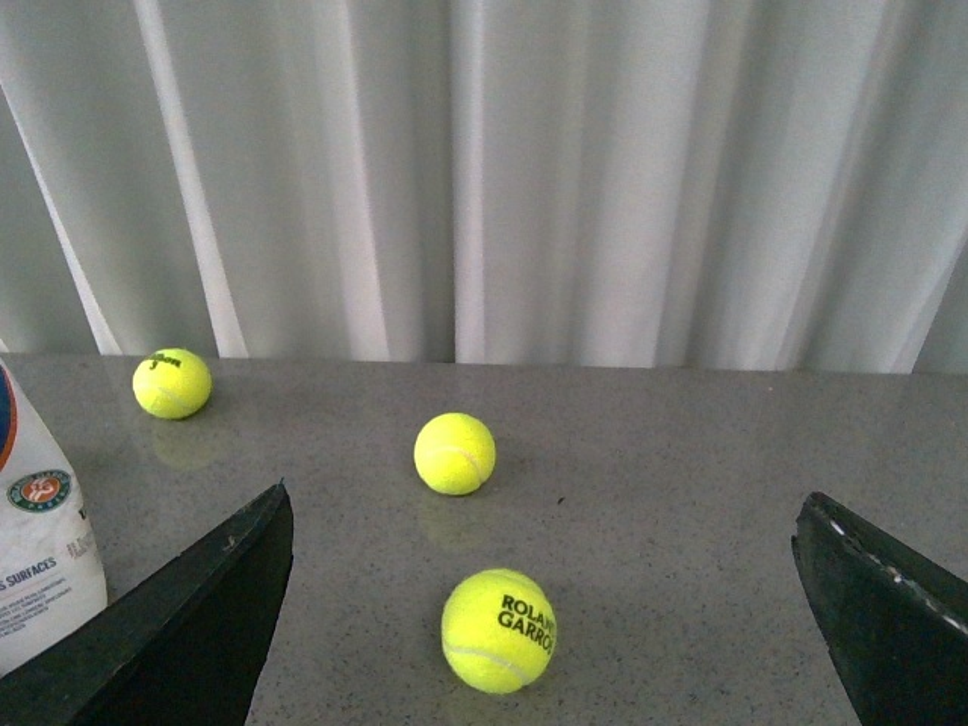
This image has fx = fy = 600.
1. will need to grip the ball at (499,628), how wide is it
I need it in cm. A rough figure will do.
Approximately 7 cm.
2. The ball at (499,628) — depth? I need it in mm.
Approximately 331 mm.
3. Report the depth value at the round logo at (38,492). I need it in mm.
Approximately 324 mm.
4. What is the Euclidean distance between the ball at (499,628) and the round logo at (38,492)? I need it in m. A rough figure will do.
Approximately 0.26 m.
